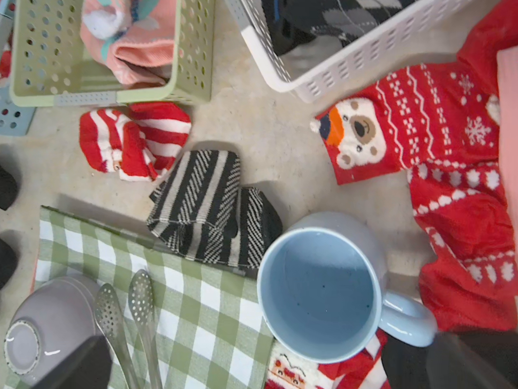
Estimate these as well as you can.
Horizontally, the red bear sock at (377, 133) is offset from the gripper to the right.
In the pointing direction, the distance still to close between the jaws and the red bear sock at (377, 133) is 21 cm.
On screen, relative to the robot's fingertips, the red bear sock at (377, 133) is higher.
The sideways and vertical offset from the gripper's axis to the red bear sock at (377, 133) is 9 cm to the right and 3 cm down.
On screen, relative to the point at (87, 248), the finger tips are lower.
